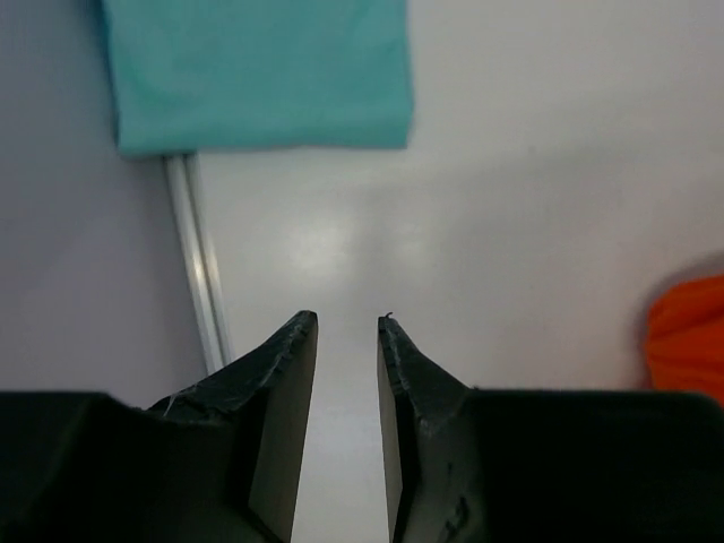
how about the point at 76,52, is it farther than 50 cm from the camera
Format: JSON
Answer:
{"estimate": false}
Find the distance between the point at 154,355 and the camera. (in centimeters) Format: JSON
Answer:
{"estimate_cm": 36.4}
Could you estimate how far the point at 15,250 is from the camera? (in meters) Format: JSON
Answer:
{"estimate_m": 0.247}
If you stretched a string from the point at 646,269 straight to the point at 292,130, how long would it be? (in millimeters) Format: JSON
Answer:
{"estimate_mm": 333}
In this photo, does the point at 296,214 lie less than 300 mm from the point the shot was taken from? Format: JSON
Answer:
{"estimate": false}
